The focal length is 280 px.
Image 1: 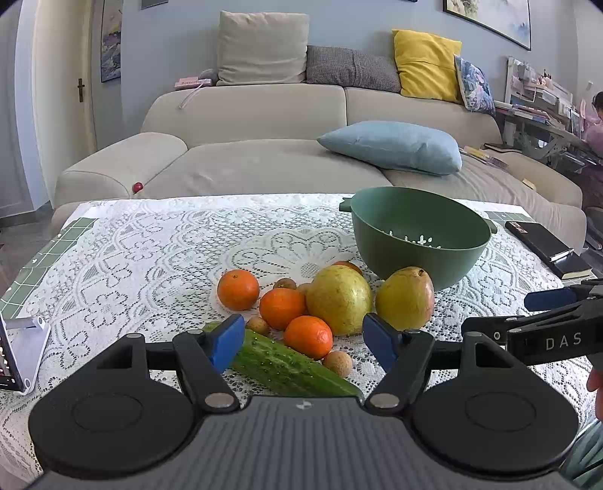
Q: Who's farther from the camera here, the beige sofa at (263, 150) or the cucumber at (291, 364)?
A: the beige sofa
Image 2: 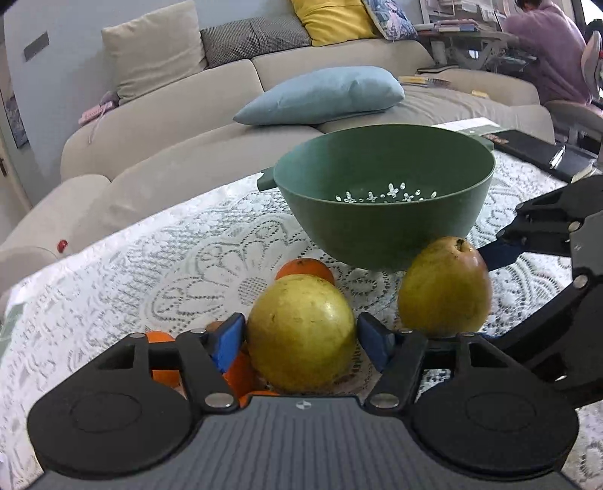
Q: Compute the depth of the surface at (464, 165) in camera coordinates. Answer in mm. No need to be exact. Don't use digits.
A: two hundred thirty-six millimetres
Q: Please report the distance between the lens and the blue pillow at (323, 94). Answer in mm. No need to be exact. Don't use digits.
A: six hundred twenty-five millimetres
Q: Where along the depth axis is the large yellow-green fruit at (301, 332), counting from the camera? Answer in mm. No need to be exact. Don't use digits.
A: one hundred twenty-six millimetres
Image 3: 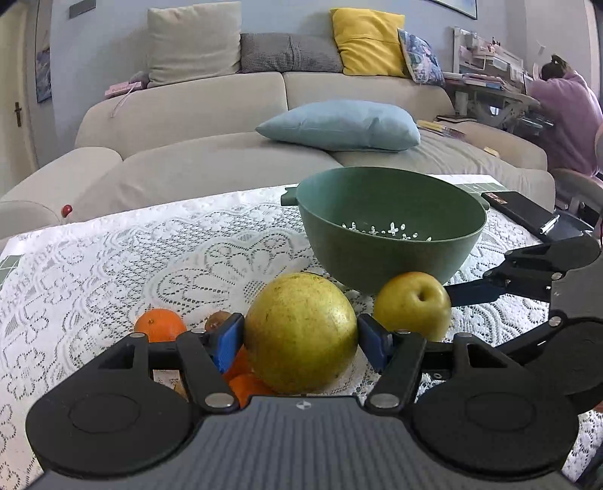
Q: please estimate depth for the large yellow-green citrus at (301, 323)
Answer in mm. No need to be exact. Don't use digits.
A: one hundred twenty-six millimetres
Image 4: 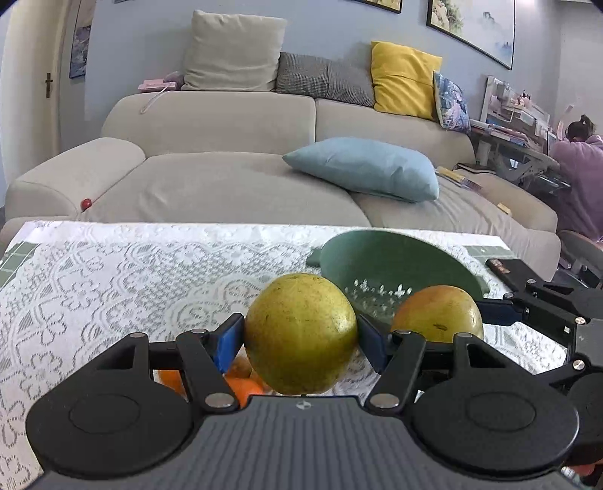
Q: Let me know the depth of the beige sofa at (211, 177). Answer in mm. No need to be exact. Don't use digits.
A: seven hundred twelve millimetres
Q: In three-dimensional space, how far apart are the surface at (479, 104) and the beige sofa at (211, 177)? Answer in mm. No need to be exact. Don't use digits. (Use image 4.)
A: one thousand seven hundred fifty-seven millimetres
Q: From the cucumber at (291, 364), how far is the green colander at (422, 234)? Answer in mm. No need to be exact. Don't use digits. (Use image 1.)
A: three hundred thirty millimetres
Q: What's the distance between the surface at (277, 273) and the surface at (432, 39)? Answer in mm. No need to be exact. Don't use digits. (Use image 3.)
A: one thousand eight hundred thirty-eight millimetres
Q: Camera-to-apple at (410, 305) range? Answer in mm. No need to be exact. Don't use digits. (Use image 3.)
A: one hundred seventy millimetres
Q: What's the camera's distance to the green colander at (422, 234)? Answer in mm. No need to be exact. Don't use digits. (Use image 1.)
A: four hundred thirty-five millimetres
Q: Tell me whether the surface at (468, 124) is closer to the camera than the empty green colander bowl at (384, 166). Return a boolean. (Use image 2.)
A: false
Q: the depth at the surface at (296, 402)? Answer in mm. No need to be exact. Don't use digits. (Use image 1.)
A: sixty millimetres
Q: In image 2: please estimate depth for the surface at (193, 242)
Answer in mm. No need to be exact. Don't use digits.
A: three hundred thirty-six millimetres
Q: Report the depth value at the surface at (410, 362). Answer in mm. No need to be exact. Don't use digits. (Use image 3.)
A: seventy-nine millimetres
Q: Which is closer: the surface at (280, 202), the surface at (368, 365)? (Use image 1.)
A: the surface at (368, 365)
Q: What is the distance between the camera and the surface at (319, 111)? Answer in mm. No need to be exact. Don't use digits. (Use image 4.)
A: one thousand one hundred sixty-four millimetres
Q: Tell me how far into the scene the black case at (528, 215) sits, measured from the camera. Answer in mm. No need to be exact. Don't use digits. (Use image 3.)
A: four hundred millimetres
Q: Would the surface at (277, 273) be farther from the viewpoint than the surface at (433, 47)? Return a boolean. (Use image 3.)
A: false
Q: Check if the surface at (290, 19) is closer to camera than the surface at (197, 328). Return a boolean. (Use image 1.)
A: false
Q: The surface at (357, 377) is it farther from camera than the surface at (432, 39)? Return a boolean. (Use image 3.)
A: false
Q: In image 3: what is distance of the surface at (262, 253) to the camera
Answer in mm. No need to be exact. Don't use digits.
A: three hundred twenty-seven millimetres
